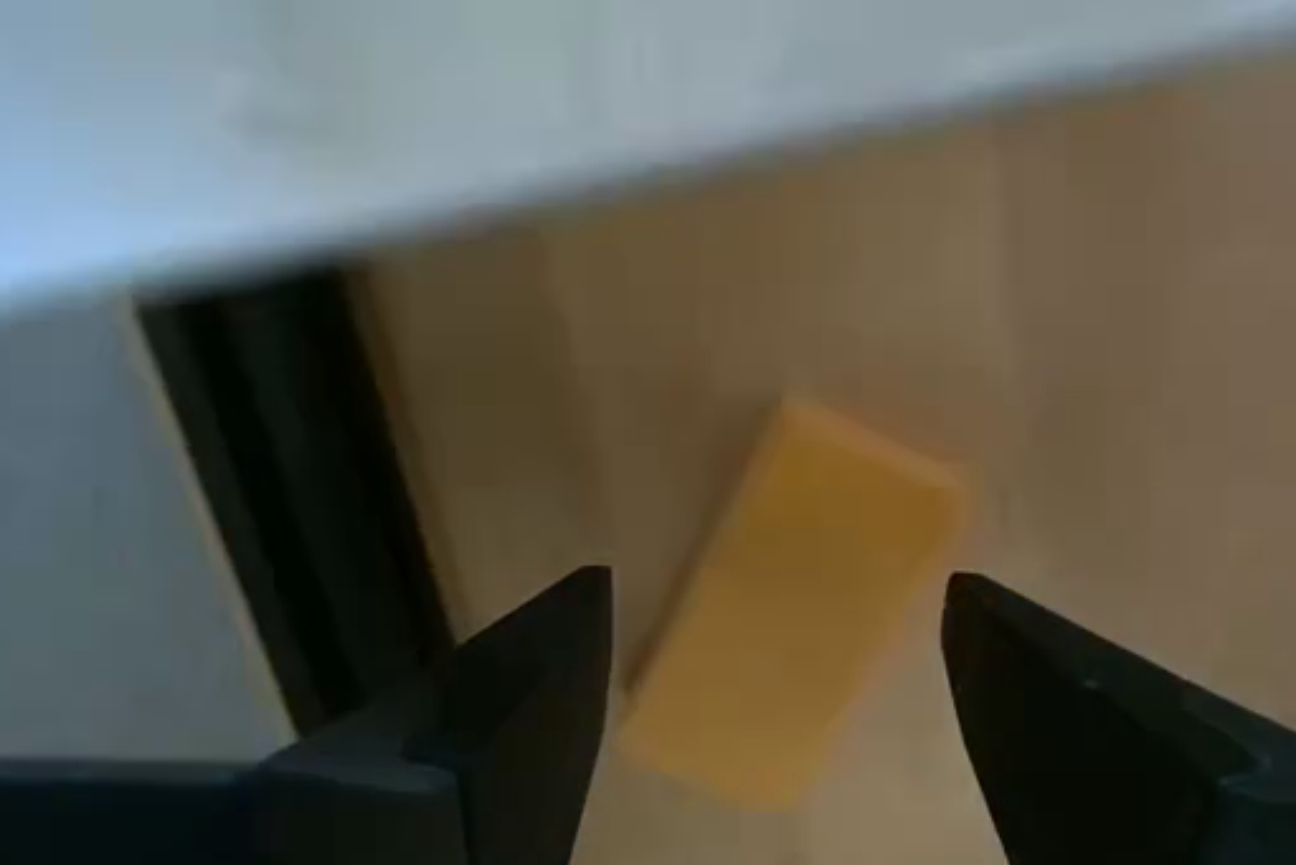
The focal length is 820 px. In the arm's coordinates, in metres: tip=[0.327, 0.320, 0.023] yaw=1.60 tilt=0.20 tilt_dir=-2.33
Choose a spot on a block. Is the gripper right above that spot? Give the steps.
Block: pixel (833, 536)
Where the gripper would land: (791, 559)
Error right in the picture ≈ 0.006 m
Error up in the picture ≈ 0.004 m
Picture right, in the arm's axes = (cos(yaw), sin(yaw)) = (cos(1.60), sin(1.60)) = (-0.029, 1.000)
Picture up, in the arm's axes = (-sin(yaw), cos(yaw)) = (-1.000, -0.029)
Move = error right * picture right + error up * picture up = 0.006 * (-0.029, 1.000) + 0.004 * (-1.000, -0.029) = (-0.004, 0.006) m
New position = tip + move = (0.327, 0.320) + (-0.004, 0.006) = (0.323, 0.326) m
Length of the move = sqrt((-0.004)^2 + 0.006^2) = 0.007 m
Lined up (within 0.02 m)? 0.007 < 0.02, so yes
